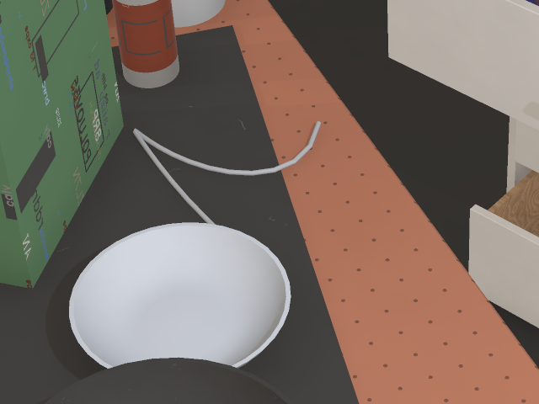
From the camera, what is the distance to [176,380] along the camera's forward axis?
1057 mm

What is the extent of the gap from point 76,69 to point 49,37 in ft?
0.185

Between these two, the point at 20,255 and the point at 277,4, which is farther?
the point at 277,4

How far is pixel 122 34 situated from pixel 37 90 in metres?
0.181

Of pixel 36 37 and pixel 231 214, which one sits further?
pixel 231 214

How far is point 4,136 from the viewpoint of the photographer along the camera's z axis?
1092mm

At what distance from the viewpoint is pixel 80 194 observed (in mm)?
1230

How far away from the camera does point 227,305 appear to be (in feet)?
3.766

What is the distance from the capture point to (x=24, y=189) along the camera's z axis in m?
1.134

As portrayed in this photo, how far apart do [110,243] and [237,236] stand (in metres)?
0.097

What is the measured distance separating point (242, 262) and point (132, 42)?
0.224m

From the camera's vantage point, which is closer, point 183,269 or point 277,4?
point 183,269

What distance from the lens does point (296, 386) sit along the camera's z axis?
109.8 cm

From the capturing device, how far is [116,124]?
1.277m

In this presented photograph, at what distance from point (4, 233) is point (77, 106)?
0.357 feet

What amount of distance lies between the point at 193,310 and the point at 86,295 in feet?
0.229

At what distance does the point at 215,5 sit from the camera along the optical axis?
1.382 metres

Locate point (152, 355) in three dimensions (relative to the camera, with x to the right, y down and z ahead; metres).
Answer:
(-0.074, 0.097, 1.119)

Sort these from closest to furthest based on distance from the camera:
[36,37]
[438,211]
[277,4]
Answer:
[36,37] → [438,211] → [277,4]

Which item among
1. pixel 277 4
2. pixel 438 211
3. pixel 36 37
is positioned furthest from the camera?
pixel 277 4

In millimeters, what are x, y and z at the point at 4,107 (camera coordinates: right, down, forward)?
(-162, -58, 1085)

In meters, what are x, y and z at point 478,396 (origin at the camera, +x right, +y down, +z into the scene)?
(0.128, 0.120, 1.085)

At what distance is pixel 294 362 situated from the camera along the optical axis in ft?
3.652
